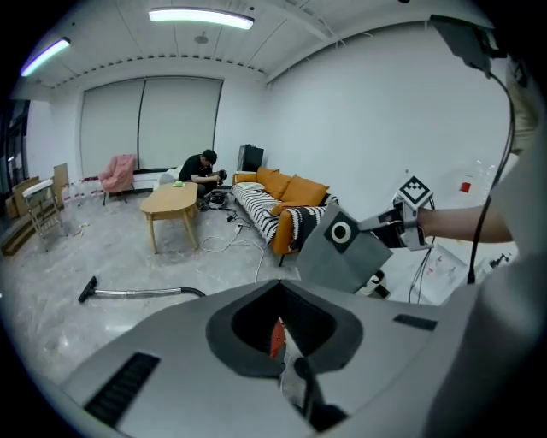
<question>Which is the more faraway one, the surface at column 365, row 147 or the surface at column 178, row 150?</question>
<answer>Checking the surface at column 365, row 147 against the surface at column 178, row 150, the farther from the camera turns out to be the surface at column 178, row 150.</answer>
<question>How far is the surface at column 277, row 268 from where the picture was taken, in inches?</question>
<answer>The depth at the surface at column 277, row 268 is 45 inches.</answer>
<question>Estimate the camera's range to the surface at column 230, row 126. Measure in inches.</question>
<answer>The depth at the surface at column 230, row 126 is 95 inches.</answer>
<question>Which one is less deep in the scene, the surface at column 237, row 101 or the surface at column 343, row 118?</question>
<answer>The nearer to the camera, of the surface at column 237, row 101 and the surface at column 343, row 118, is the surface at column 343, row 118.</answer>
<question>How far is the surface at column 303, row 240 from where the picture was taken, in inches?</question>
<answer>The depth of the surface at column 303, row 240 is 40 inches.</answer>
